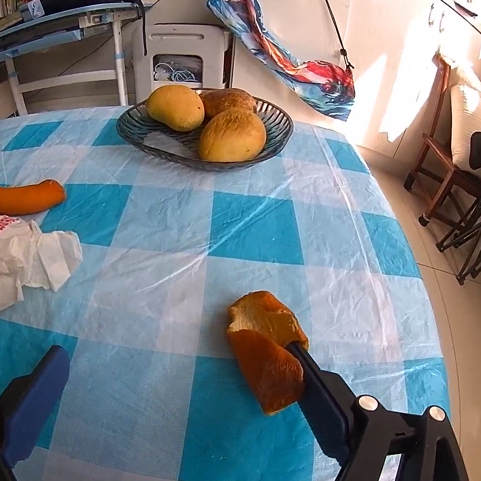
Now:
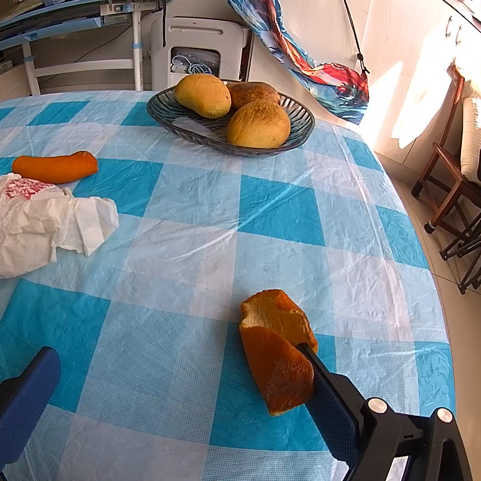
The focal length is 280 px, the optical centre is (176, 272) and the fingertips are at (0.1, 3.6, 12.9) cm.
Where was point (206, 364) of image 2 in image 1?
[173, 401]
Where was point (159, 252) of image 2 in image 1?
[125, 284]
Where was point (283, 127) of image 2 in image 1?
[257, 136]
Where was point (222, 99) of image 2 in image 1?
[194, 110]
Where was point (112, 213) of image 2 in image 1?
[76, 247]
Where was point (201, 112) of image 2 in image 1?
[173, 126]
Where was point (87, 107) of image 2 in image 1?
[60, 128]
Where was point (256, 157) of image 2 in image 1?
[230, 171]
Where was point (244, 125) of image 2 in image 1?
[215, 138]
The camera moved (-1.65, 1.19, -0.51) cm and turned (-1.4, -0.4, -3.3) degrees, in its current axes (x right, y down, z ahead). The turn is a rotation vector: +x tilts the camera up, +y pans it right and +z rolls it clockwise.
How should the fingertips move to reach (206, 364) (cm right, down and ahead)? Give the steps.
Match in image 1: (173, 401)
Lens distortion: noticeable, but triangulation still works here
Corrected for the turn = (173, 401) rotated by (1.4, 0.4, 3.3) degrees = (168, 392)
Parallax in x = 168 - 206 = -38 px
Pixels from centre = 168 - 176 = -8 px
Depth = (focal length * move right - pixels from centre * move ahead) / parallax = (280 * (-1.65) - (-8) * (-0.51)) / (-38) = (-462 - 4.08) / (-38) = -466.08 / (-38) = 12.3 cm
Right of the camera: about 1.4 cm
Down from the camera: about 4.2 cm
From the fingertips = (right, down, depth) - fingertips = (1.4, 4.2, 12.3) - (0.1, 3.6, 12.9) = (1.3, 0.6, -0.6) cm
Is that point where the fingertips would close? yes
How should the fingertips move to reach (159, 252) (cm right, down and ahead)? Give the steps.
Match in image 1: (125, 284)
Lens distortion: small
Corrected for the turn = (125, 284) rotated by (1.4, 0.4, 3.3) degrees = (127, 274)
Parallax in x = 127 - 159 = -32 px
Pixels from centre = 127 - 176 = -49 px
Depth = (focal length * move right - pixels from centre * move ahead) / parallax = (280 * (-1.65) - (-49) * (-0.51)) / (-32) = (-462 - 24.99) / (-32) = -486.99 / (-32) = 15.2 cm
Right of the camera = (x - centre x) * depth / focal length = (159 - 176) * 15.2 / 280 = -0.9 cm
Down from the camera = (y - centre y) * depth / focal length = (252 - 272) * 15.2 / 280 = -1.1 cm
From the fingertips = (right, down, depth) - fingertips = (-0.9, -1.1, 15.2) - (0.1, 3.6, 12.9) = (-1.0, -4.7, 2.3) cm
Is that point where the fingertips would close? no
